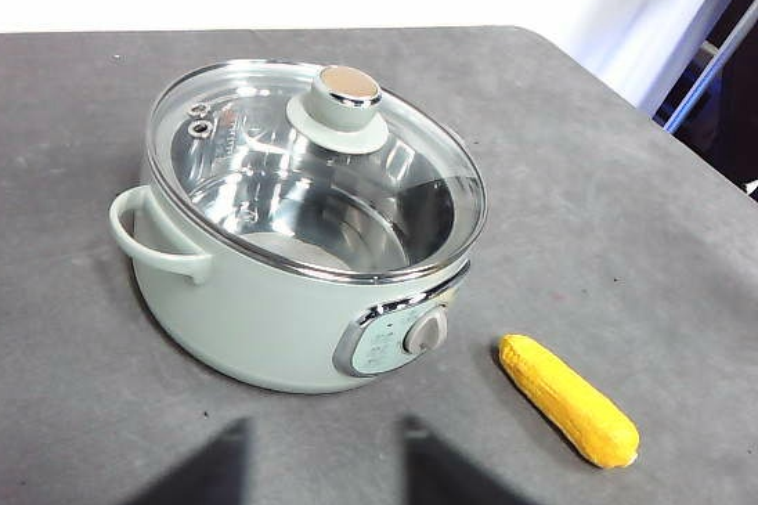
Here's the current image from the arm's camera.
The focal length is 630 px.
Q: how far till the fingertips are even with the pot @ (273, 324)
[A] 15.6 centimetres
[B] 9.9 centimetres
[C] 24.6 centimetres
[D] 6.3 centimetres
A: [C] 24.6 centimetres
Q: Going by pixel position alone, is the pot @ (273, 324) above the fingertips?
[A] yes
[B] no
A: [A] yes
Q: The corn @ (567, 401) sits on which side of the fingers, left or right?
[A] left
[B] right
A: [B] right
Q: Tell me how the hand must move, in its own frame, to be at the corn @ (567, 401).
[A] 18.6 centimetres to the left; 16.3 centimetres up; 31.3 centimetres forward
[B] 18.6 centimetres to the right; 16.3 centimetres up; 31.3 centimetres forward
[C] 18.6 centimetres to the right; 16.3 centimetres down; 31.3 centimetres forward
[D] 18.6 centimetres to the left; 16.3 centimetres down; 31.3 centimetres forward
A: [C] 18.6 centimetres to the right; 16.3 centimetres down; 31.3 centimetres forward
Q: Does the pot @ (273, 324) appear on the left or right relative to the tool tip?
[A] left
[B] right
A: [A] left
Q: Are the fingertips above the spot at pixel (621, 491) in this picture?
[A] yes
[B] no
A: [A] yes
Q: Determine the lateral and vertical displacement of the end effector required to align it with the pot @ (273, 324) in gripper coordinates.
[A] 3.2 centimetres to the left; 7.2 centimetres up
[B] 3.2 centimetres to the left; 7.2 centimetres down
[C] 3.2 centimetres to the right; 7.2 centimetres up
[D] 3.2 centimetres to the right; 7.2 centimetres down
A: [B] 3.2 centimetres to the left; 7.2 centimetres down
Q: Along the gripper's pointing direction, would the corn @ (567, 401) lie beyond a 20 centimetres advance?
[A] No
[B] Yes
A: [B] Yes
